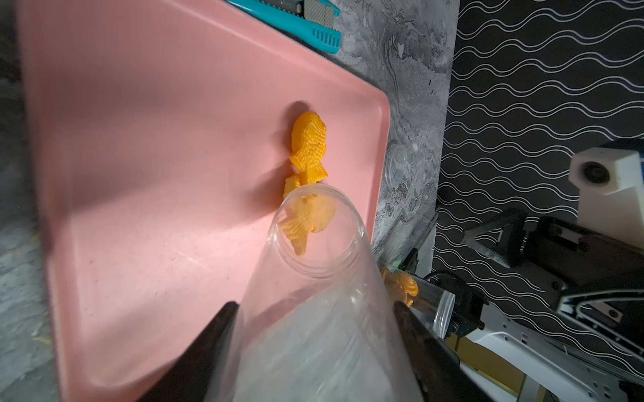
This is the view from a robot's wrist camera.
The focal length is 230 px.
[request] camera distance: point (227, 353) less than point (571, 198)? (Y/N)
[reply] Y.
[request] Between point (227, 353) and point (550, 120), what's the distance in centimetres? Reply in plain English.
[reply] Best guess: 69.3 centimetres.
[request] which of point (271, 52) and point (415, 317) does the camera see from farther away
Reply in plain English.
[reply] That's point (271, 52).
[request] Determine the distance from point (375, 41) to point (571, 198). In centimetres, please. Reply in plain English.
[reply] I get 57.6 centimetres.
